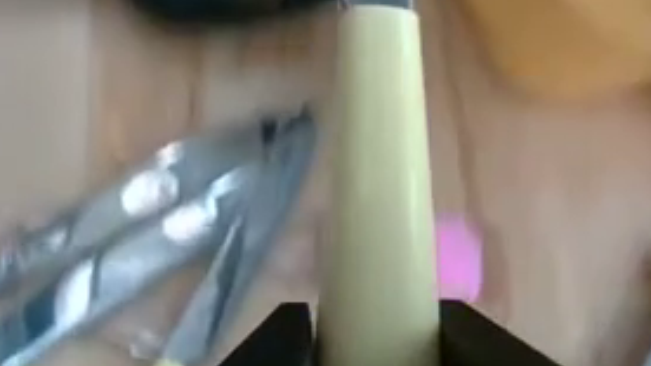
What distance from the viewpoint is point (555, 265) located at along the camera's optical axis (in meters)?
0.294

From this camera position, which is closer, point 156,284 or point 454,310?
point 454,310

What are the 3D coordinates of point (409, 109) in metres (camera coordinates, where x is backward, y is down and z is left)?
(-0.103, -0.010, -0.011)

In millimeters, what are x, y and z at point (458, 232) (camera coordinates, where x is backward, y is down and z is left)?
(-284, 18, -49)

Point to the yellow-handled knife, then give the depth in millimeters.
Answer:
(362, 147), 102 millimeters

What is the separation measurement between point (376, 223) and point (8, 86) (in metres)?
0.223

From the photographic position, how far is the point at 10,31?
0.941ft

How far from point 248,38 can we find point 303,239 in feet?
0.273

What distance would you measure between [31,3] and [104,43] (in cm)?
3.2

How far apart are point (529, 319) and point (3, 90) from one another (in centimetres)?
21.0

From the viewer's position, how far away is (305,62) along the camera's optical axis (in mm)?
304

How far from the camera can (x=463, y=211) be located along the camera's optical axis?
11.58 inches

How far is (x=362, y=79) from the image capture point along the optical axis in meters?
0.105

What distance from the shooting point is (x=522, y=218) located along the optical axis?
29.8cm

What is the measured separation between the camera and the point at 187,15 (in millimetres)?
293

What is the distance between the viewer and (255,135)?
290mm

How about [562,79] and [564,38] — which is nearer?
[564,38]
